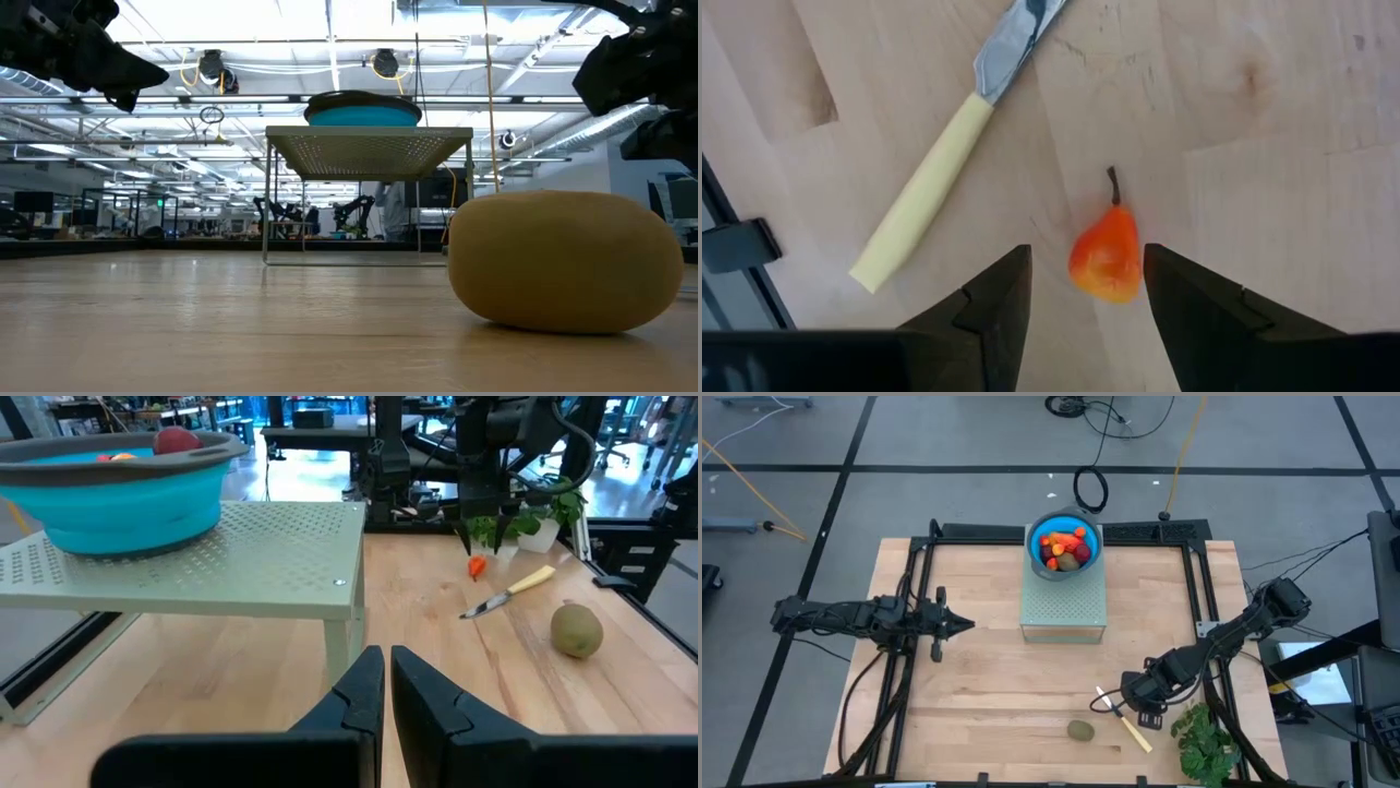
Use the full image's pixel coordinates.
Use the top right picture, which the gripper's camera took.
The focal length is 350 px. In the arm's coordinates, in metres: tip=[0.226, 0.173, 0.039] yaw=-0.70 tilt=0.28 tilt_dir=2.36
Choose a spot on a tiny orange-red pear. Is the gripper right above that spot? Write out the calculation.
Tiny orange-red pear: at (1108, 252)
Going straight down, the gripper lands at: (1101, 222)
Offset right in the picture: about 0.004 m
Offset up in the picture: about -0.008 m
Picture right, in the arm's axes = (cos(yaw), sin(yaw)) = (cos(-0.70), sin(-0.70)) = (0.765, -0.644)
Picture up, in the arm's axes = (-sin(yaw), cos(yaw)) = (0.644, 0.765)
Move = offset right * picture right + offset up * picture up = 0.004 * (0.765, -0.644) + (-0.008) * (0.644, 0.765) = (-0.002, -0.009) m
Target = tip + move = (0.226, 0.173) + (-0.002, -0.009) = (0.224, 0.164) m
Distance to move = sqrt((-0.002)^2 + (-0.009)^2) = 0.009 m
Lined up (within 0.02 m)? 0.009 < 0.02, so yes
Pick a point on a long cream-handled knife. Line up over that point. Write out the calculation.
Long cream-handled knife: at (952, 147)
Going straight down, the gripper lands at: (1101, 222)
Offset right in the picture: about -0.061 m
Offset up in the picture: about 0.026 m
Picture right, in the arm's axes = (cos(yaw), sin(yaw)) = (cos(-0.70), sin(-0.70)) = (0.765, -0.644)
Picture up, in the arm's axes = (-sin(yaw), cos(yaw)) = (0.644, 0.765)
Move = offset right * picture right + offset up * picture up = -0.061 * (0.765, -0.644) + 0.026 * (0.644, 0.765) = (-0.030, 0.059) m
Target = tip + move = (0.226, 0.173) + (-0.030, 0.059) = (0.196, 0.232) m
Distance to move = sqrt((-0.030)^2 + 0.059^2) = 0.066 m
Lined up already (within 0.02 m)? 0.066 >= 0.02, so no
